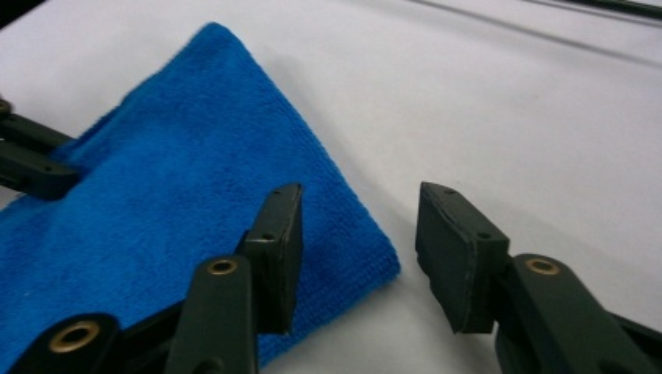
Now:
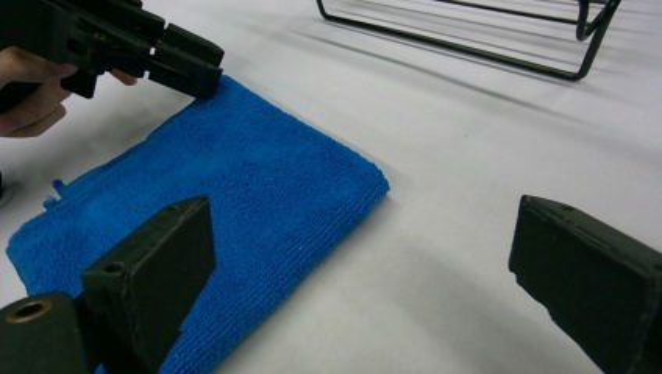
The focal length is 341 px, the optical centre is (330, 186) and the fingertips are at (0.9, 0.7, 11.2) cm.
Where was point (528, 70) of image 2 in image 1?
[617, 11]
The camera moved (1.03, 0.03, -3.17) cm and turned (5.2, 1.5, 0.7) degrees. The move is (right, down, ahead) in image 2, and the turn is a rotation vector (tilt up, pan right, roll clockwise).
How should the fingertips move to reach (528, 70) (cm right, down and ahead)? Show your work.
Same point in image 1: (617, 11)
Lens distortion: small
Without the rotation = (617, 11) rotated by (-5.2, -1.5, -0.7) degrees = (589, 48)
Disparity in x = 589 − 528 = 61 px
Pixels from centre = 589 − 330 = 259 px
Depth = (focal length × move right − pixels from centre × move ahead) ÷ disparity = (341 × 1.03 − 259 × (-3.17)) ÷ 61 = (351.23 − (-821.03)) ÷ 61 = 1172.26 ÷ 61 = 19.2 cm
Right of the camera ≈ 11.3 cm
Down from the camera ≈ -6.6 cm
Offset = (right, down, depth) − fingertips = (11.3, -6.6, 19.2) − (0.9, 0.7, 11.2) = (10.4, -7.3, 8.0) cm
If I closed now, would that point be between the fingertips? no
